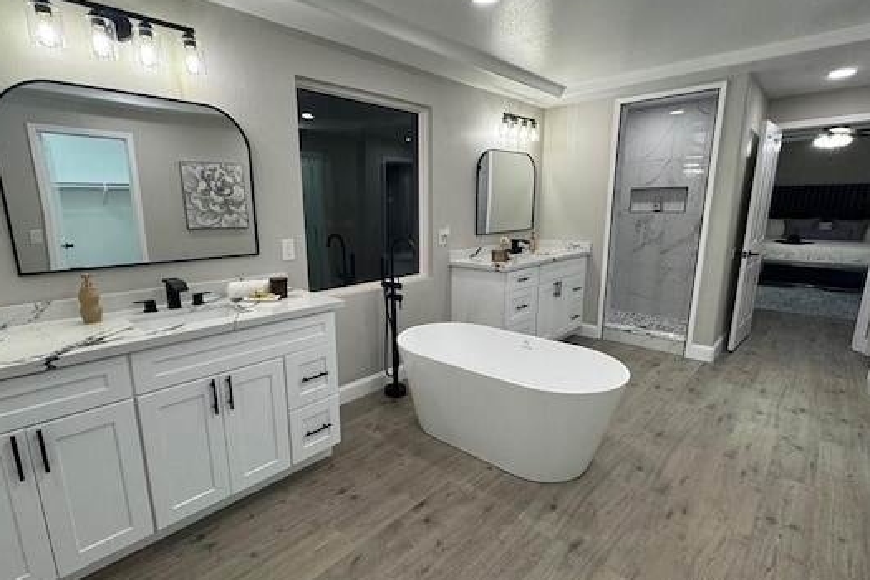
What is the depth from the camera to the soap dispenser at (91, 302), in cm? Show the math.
Edges: (83, 274), (94, 323)
Real size across the view ≈ 21.2 cm
Size in the image = √((94 - 83)² + (323 - 274)²) = 50 px
Focal length ≈ 420 px
Depth = focal length × real size / size in the image = 420 × 21.2 / 50 = 178.1 cm
